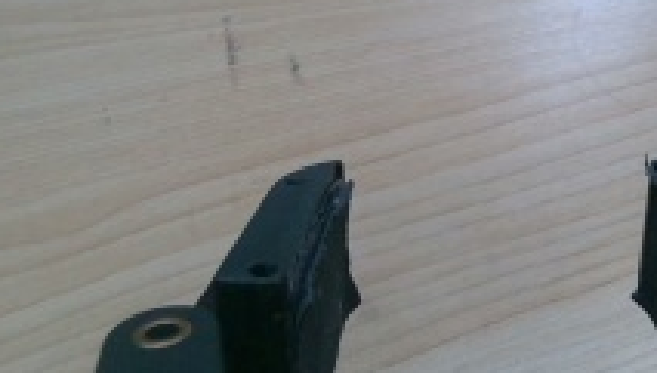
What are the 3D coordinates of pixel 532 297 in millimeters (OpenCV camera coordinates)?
(52, 28, 166)

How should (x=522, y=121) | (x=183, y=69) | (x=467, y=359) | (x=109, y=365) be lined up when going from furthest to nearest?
1. (x=183, y=69)
2. (x=522, y=121)
3. (x=467, y=359)
4. (x=109, y=365)

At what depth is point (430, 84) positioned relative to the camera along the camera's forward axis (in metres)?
0.22

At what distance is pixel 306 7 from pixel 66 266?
0.13m

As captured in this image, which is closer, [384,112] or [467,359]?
[467,359]

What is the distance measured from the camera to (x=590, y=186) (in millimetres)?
187

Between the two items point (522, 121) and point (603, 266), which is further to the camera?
point (522, 121)

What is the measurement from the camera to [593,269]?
0.555ft

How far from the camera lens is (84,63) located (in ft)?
0.82

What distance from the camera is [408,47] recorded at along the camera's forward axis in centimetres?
23.8

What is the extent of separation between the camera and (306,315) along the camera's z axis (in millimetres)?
81

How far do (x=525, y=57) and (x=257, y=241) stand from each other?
17.2 cm

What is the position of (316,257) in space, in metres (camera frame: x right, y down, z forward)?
(-0.001, 0.009, 0.085)

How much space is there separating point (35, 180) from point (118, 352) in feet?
0.53

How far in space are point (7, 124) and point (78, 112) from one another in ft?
0.07

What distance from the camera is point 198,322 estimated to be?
0.242 feet

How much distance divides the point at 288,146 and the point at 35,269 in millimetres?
77

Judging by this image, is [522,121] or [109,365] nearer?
[109,365]

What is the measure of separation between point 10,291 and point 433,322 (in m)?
0.11

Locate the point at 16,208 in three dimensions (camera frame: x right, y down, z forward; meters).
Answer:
(-0.089, 0.006, 0.209)

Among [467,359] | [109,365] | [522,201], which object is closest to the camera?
[109,365]

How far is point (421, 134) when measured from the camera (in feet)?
0.69

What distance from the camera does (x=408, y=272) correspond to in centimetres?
17.6
